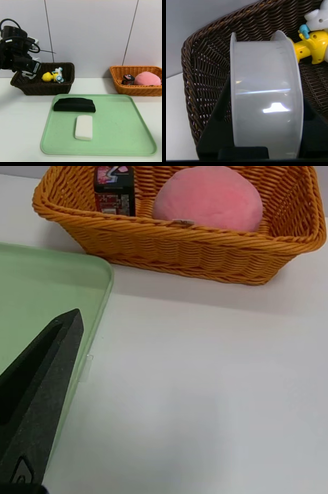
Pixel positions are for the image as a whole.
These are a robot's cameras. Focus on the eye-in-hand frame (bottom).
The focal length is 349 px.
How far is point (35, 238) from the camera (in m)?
0.433
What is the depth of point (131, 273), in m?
0.407
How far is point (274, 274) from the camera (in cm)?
42.4
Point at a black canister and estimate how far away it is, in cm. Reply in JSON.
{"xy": [115, 188], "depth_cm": 34.5}
